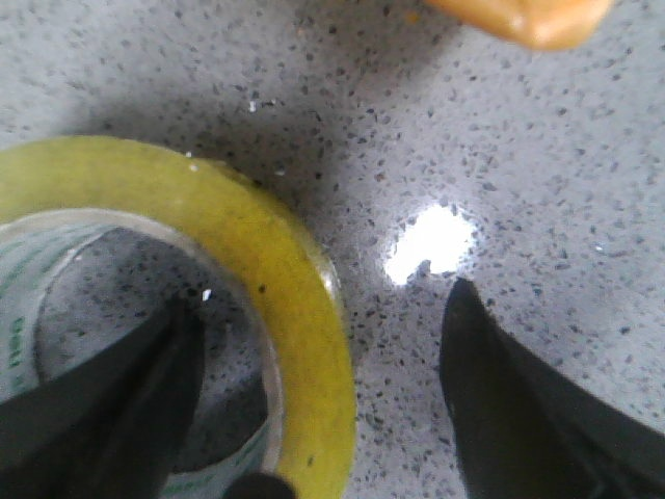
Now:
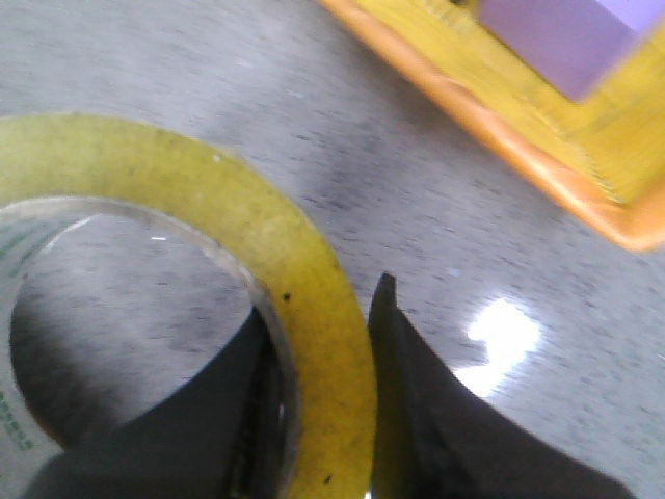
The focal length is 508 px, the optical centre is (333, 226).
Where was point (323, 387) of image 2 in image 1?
moved
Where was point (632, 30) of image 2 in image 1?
out of view
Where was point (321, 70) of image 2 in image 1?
out of view
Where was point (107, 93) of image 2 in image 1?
out of view
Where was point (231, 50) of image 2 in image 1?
out of view
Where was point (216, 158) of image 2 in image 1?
moved
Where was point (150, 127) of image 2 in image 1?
moved
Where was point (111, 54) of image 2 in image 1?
out of view
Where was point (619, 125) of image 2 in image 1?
out of view
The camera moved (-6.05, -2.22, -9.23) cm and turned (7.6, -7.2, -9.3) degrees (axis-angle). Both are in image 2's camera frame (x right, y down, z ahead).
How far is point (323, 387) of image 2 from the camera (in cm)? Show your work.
In image 1: it moved, so can't triangulate
Estimated depth ~ 10.1 cm
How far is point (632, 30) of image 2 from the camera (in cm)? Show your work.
In image 1: out of view, so can't triangulate
Estimated depth ~ 17.6 cm
